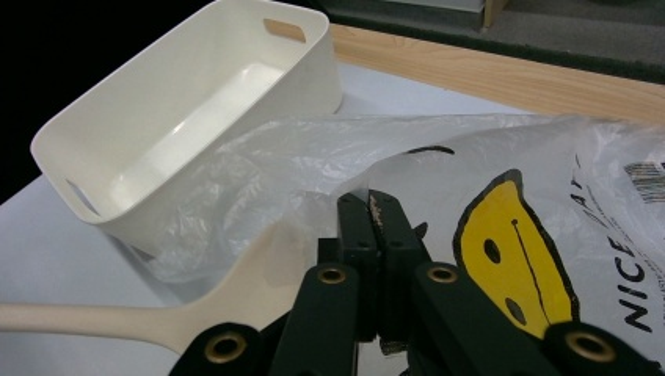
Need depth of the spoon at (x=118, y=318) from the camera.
0.155 m
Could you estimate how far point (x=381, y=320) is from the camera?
0.077 m
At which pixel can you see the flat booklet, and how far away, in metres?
not in the image
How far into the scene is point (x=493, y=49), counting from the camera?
1.279 m
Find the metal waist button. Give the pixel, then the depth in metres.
not visible
